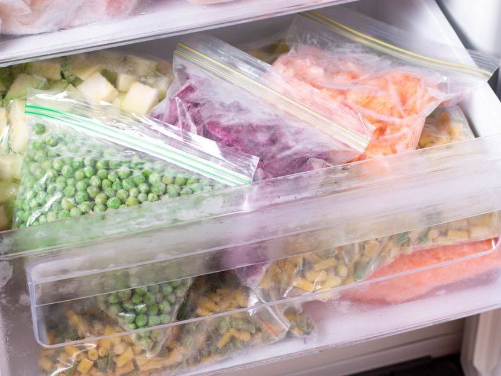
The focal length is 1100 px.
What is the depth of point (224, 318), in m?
0.820
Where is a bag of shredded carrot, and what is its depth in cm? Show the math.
Pixel: (380, 71)
Endpoints: (287, 42), (464, 95)
Apparent size = √((464 − 287)² + (95 − 42)²) = 185 px
Real size ≈ 15.0 cm
Depth = focal length × real size ÷ apparent size = 1100 × 15.0 ÷ 185 = 89.2 cm
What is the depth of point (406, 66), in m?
0.906
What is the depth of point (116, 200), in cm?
79.8
